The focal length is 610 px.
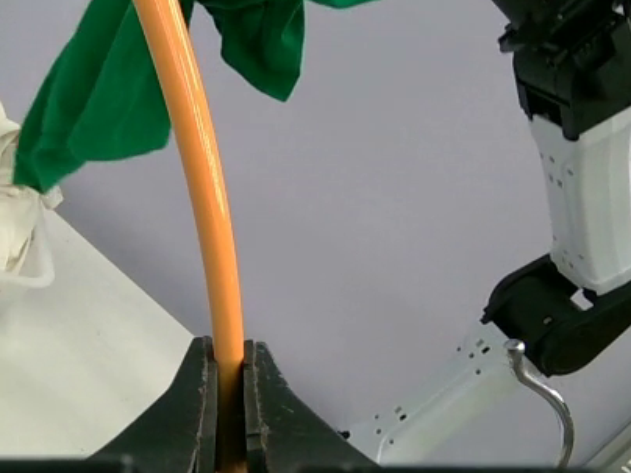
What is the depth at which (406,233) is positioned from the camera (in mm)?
922

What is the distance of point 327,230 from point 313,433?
0.87 metres

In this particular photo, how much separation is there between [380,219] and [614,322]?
1.399ft

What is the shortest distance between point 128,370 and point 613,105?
604 mm

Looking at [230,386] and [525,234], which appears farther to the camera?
[525,234]

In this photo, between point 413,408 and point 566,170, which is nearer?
point 566,170

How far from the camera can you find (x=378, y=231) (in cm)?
93.3

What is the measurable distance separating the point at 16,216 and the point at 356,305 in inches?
20.10

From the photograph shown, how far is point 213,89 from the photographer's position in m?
0.99

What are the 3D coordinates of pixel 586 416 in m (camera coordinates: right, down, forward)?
(0.375, 0.251, 0.873)

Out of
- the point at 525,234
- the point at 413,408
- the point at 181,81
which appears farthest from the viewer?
the point at 525,234

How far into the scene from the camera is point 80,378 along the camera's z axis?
687mm

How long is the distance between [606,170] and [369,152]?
0.47m

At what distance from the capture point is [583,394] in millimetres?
872

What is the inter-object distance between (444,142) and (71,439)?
62.8 cm

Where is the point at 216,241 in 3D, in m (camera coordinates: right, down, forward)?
(-0.019, 0.001, 0.114)

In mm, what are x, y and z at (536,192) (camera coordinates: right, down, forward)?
(297, -58, 869)

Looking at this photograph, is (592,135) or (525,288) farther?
(525,288)

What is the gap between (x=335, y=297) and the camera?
959mm

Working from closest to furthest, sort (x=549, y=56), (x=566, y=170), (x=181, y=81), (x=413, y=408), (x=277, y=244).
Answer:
(x=181, y=81) → (x=549, y=56) → (x=566, y=170) → (x=413, y=408) → (x=277, y=244)

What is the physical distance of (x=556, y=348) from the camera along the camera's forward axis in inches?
21.52

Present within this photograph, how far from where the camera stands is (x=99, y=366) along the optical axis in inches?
28.75

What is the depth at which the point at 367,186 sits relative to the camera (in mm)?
932
